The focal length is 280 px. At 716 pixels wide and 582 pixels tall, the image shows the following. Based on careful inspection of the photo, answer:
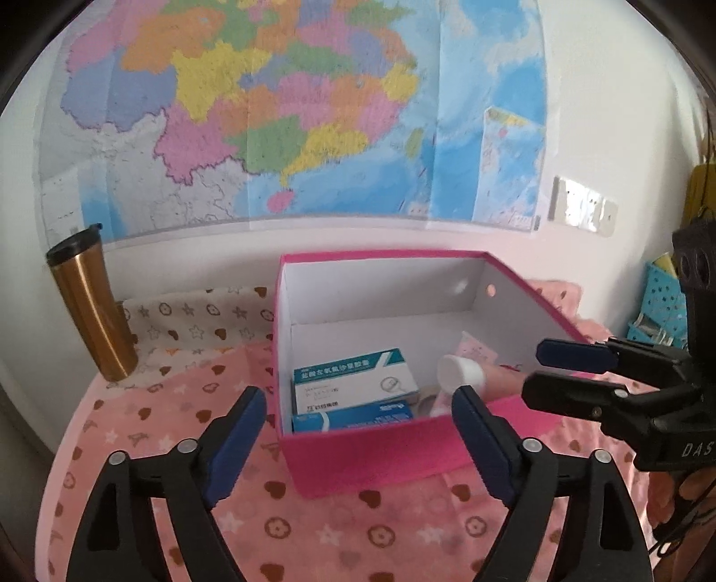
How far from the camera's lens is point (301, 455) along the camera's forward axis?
0.142 m

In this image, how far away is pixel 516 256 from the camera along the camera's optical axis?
0.419 meters

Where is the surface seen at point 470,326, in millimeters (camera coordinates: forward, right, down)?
(395, 168, 17)

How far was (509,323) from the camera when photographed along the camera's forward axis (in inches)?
13.22

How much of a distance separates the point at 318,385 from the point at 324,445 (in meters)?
0.128

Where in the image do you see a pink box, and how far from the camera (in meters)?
(371, 452), 0.153 meters

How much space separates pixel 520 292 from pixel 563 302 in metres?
0.256

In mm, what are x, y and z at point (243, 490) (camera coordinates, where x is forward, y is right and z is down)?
(184, -98, 148)

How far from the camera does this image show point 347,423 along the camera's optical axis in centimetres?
22.4

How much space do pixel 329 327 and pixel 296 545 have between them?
274 millimetres

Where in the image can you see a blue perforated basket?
(662,300)

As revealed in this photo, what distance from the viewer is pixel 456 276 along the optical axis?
38.2 centimetres

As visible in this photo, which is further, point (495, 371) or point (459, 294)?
point (459, 294)

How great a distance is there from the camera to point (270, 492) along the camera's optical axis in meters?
0.187

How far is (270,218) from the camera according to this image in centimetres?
33.0

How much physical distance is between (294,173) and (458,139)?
0.225 metres

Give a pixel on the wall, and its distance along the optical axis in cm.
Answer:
(223, 259), 34.5 cm

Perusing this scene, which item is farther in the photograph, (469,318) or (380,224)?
(469,318)

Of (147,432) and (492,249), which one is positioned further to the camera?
(492,249)

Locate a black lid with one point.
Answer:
[73,246]

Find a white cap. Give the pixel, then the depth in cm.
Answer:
(465, 374), 19.1 cm

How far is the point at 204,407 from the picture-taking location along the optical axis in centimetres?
25.3
